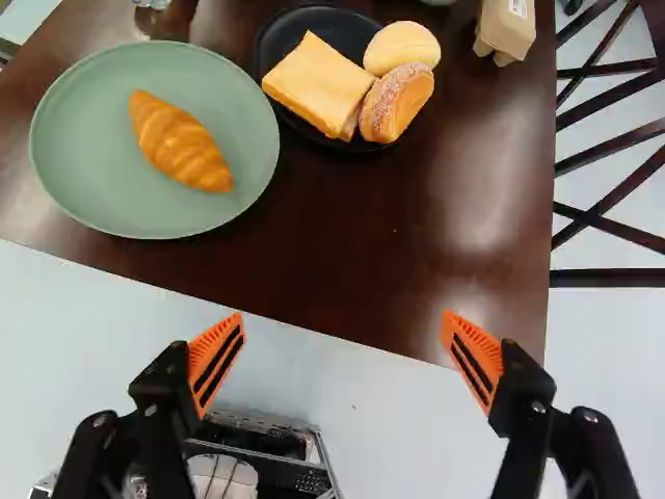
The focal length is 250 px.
3D dist the spot at pixel (x=566, y=75) to the spot at pixel (x=620, y=368) (metres): 1.56
straight-line distance the spot at pixel (x=338, y=349) to the spot at pixel (x=92, y=291) (metres): 0.86
greater camera distance (the spot at pixel (x=565, y=292), the spot at pixel (x=525, y=132)): spot at pixel (x=565, y=292)
